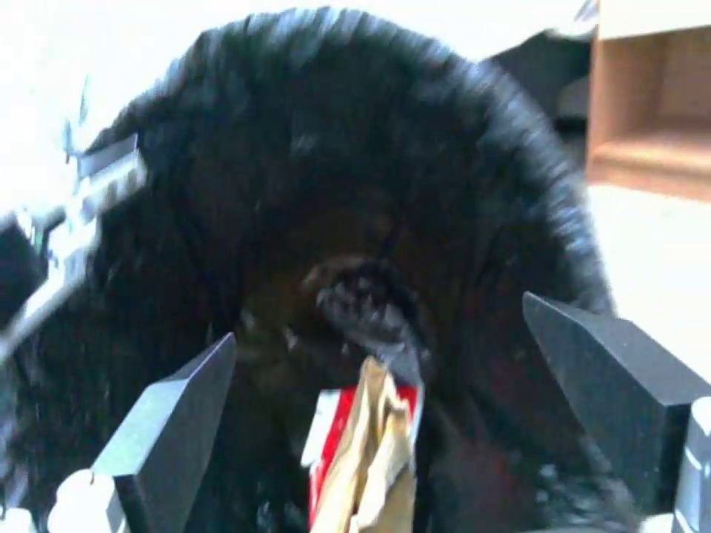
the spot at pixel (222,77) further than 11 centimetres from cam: Yes.
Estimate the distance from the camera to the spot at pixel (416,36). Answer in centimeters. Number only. 18.0
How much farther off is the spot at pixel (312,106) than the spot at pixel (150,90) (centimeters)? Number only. 3.2
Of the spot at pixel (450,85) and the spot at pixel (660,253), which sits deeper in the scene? spot at pixel (660,253)
